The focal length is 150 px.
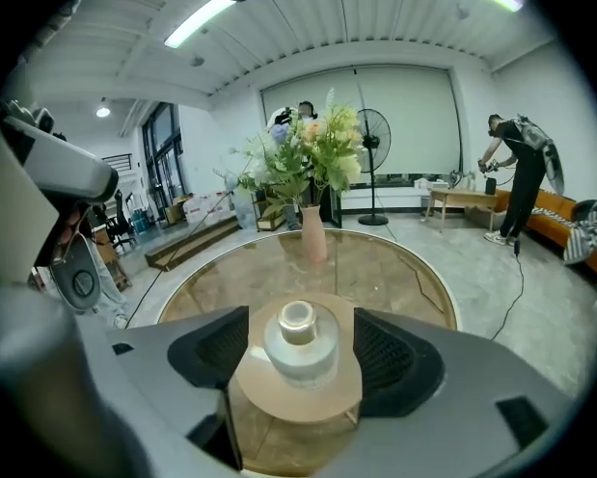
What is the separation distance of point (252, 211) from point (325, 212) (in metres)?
1.138

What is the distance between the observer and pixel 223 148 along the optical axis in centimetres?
251.4

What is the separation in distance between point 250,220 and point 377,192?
2.099 m

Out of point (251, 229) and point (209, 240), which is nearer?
point (209, 240)

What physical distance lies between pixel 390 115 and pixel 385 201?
142.5 centimetres

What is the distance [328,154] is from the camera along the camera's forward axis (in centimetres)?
20.9

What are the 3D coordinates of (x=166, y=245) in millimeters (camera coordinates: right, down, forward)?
(-1824, 88, 1605)

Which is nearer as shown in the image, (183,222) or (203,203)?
(203,203)

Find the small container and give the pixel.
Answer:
(299, 341)

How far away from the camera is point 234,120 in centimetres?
220.4

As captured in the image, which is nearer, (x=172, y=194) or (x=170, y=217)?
(x=170, y=217)

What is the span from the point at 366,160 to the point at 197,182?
364.1 centimetres

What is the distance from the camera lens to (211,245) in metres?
1.922

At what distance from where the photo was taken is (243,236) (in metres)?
2.063

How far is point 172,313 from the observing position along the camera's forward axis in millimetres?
241

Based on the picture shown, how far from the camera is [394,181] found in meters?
2.070

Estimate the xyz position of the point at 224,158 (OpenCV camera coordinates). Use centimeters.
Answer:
(-152.8, -166.7, 259.8)

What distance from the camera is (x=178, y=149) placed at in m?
3.195
